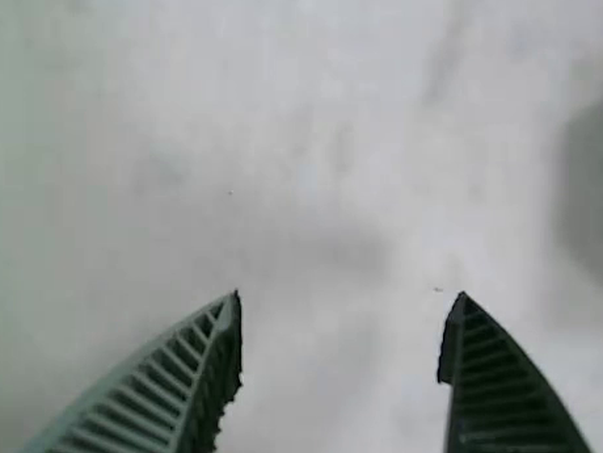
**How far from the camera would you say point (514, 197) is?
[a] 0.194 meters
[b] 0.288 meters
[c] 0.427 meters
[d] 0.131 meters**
d

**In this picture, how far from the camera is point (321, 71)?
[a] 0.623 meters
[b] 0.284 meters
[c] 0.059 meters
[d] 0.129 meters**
d

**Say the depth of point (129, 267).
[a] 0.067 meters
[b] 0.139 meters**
b

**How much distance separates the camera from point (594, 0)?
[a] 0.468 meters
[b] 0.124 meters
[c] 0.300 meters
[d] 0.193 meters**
b

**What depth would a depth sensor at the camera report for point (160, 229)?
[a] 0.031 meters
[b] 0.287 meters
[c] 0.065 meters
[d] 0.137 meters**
d

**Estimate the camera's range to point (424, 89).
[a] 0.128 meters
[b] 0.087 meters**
a

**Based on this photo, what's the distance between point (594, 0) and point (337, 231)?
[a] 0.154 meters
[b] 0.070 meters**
b

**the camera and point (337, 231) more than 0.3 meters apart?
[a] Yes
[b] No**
b

